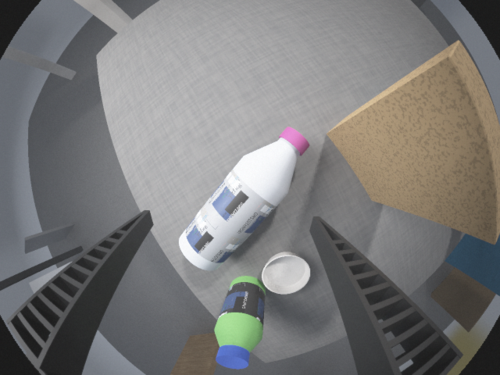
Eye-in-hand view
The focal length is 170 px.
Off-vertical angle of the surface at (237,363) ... 90 deg
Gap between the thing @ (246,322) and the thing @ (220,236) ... 4 cm
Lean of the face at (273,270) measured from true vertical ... 90 deg
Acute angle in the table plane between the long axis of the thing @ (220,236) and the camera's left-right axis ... 50 deg
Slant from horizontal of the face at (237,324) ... 64 deg
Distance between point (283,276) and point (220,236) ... 12 cm
